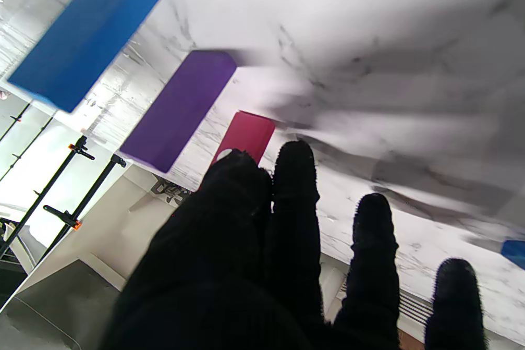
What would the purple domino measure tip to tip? Roughly 43 mm
